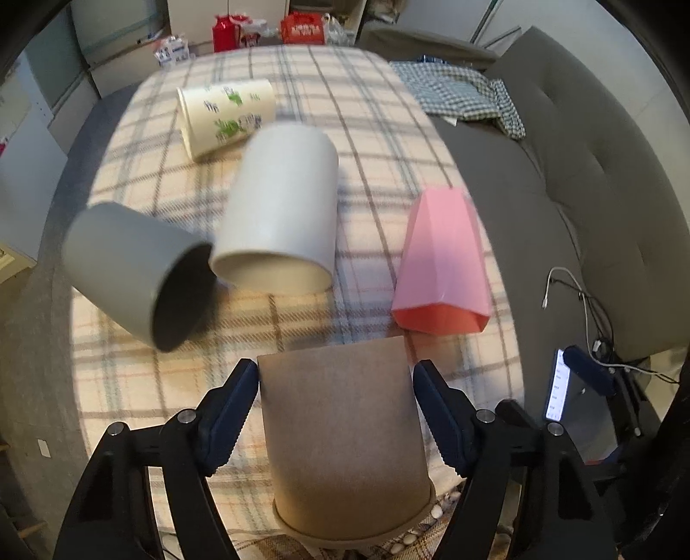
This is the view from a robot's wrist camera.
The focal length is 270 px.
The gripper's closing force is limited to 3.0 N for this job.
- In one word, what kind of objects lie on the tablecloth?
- Cups
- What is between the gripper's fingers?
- It is a brown paper cup held upside down.
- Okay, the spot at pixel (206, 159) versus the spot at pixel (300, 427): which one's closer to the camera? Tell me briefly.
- The spot at pixel (300, 427), by the look of it.
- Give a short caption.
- Gripper over a table of cups
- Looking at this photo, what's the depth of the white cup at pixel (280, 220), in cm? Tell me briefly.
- It's 12.2 centimeters away.
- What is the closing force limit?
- The closing force limit is 3.0 N.
